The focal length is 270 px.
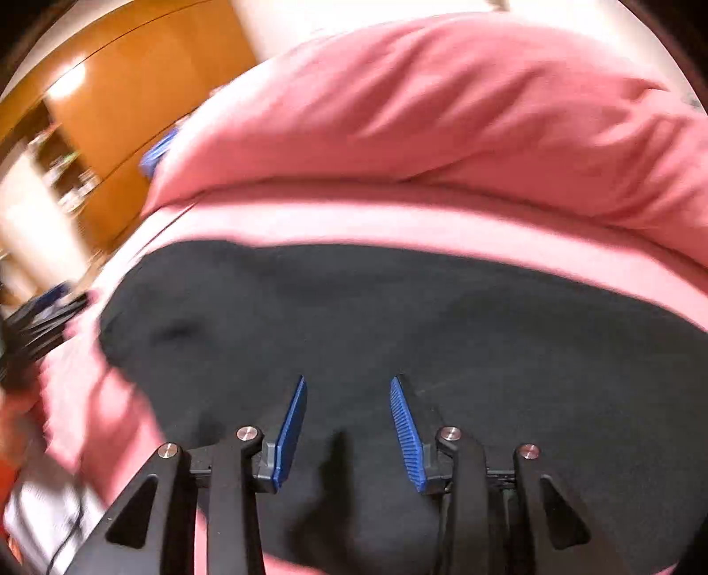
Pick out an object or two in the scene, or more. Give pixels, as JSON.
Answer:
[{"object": "black pants", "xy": [398, 319]}]

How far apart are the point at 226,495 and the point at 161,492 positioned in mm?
21

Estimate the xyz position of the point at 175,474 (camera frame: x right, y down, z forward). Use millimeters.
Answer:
(-49, 48, 55)

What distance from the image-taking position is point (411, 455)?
77 millimetres

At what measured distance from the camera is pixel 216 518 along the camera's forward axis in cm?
4.4

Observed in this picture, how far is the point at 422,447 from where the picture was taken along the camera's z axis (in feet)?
0.24

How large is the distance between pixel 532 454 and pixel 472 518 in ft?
0.10

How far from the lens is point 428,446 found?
0.07 meters

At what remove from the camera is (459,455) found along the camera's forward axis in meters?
0.07

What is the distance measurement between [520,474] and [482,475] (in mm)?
13

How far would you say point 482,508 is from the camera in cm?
4.6

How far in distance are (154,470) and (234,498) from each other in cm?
2.9

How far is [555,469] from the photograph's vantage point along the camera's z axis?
0.05 metres

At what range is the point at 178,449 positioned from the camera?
0.212 feet

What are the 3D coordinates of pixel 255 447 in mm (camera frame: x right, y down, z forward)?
(-29, 43, 72)
